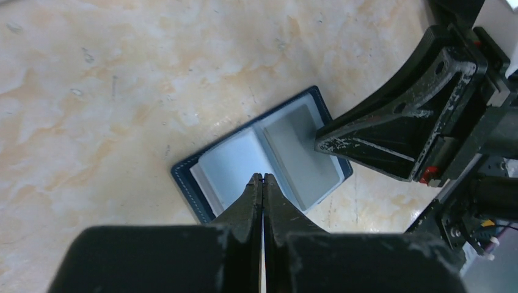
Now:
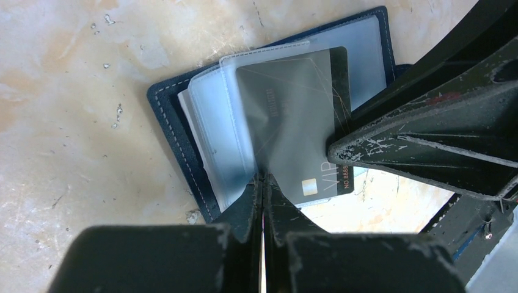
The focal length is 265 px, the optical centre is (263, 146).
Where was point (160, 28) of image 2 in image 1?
[196, 103]
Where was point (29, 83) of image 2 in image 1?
[123, 131]
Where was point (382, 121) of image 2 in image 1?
moved
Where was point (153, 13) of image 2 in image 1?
[192, 95]
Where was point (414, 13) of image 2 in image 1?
[356, 95]
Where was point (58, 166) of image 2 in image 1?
[128, 181]
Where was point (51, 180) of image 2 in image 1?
[123, 189]
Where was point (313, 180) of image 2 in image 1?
hidden
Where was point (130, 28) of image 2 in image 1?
[179, 103]
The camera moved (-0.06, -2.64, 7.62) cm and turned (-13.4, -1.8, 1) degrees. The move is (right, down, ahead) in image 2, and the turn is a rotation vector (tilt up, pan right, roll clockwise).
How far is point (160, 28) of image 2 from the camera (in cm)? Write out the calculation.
Same point in image 1: (196, 103)
Lens distortion: small
Without the rotation = (196, 103) rotated by (13.4, 1.8, -1) degrees = (199, 37)
Parallax in x = 199 - 160 = 39 px
Pixels from centre = 199 - 263 = -64 px
Depth = (focal length * move right - pixels from centre * move ahead) / parallax = (265 * (-0.06) - (-64) * 7.62) / 39 = (-15.9 - (-487.68)) / 39 = 471.78 / 39 = 12.1 cm
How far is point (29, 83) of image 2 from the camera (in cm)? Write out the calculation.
Same point in image 1: (123, 131)
Lens distortion: small
Without the rotation = (123, 131) rotated by (13.4, 1.8, -1) degrees = (127, 70)
Parallax in x = 127 - 29 = 98 px
Pixels from centre = 127 - 263 = -136 px
Depth = (focal length * move right - pixels from centre * move ahead) / parallax = (265 * (-0.06) - (-136) * 7.62) / 98 = (-15.9 - (-1036.32)) / 98 = 1020.42 / 98 = 10.4 cm
